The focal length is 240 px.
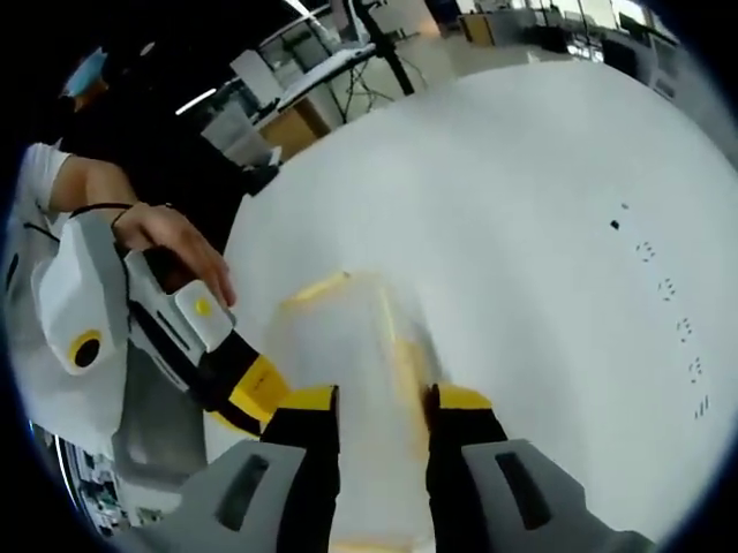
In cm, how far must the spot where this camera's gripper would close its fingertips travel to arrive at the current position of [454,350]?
6.6

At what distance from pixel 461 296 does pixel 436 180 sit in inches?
5.97

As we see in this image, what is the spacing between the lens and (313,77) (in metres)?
0.434

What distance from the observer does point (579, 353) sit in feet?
0.419

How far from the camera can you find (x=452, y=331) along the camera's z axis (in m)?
0.183

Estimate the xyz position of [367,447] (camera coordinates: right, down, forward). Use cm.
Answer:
(-1.0, 13.6, 16.6)

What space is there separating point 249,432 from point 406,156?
365mm

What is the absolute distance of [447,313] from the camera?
191mm

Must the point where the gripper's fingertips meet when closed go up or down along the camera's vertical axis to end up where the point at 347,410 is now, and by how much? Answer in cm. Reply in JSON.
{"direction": "down", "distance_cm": 5.7}

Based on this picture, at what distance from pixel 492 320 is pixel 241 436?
307 mm

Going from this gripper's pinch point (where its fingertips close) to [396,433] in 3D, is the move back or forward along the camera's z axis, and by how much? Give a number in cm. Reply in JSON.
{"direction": "forward", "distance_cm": 3.5}

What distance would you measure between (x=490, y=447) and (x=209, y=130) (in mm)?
1296

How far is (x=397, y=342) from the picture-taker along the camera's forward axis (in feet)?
0.653

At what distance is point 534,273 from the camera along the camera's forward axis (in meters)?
0.171

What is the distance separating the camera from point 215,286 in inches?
4.50

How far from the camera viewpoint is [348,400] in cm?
19.3

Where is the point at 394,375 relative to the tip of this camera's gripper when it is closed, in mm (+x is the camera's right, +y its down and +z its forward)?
(1, 21, 59)

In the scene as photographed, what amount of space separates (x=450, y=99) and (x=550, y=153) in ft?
0.844

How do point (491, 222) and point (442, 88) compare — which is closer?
point (491, 222)

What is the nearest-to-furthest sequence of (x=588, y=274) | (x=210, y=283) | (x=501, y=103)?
1. (x=210, y=283)
2. (x=588, y=274)
3. (x=501, y=103)

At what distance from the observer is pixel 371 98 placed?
75.6 centimetres

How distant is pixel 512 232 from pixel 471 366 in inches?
4.89

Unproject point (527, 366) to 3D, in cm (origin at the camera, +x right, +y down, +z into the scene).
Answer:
(10.6, 6.2, 14.4)

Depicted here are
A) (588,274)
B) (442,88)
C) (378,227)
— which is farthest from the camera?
(442,88)

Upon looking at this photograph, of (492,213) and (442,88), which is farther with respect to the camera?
(442,88)

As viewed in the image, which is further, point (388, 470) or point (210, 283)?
point (388, 470)

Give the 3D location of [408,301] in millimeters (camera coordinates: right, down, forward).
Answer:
(26, 18, 213)
